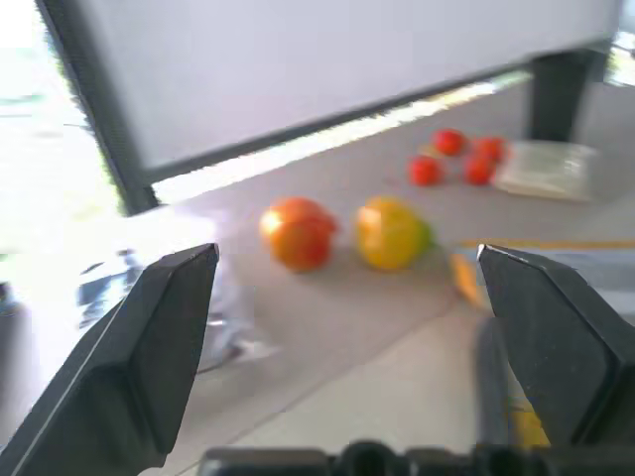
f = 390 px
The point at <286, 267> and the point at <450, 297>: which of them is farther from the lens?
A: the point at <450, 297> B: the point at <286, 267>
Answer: B
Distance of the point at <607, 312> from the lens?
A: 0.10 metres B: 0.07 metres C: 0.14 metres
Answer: B
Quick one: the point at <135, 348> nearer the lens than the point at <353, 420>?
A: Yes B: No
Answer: A
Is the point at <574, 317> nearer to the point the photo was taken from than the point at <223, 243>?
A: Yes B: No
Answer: A
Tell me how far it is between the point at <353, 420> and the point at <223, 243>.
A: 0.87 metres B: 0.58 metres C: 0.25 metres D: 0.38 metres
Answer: C
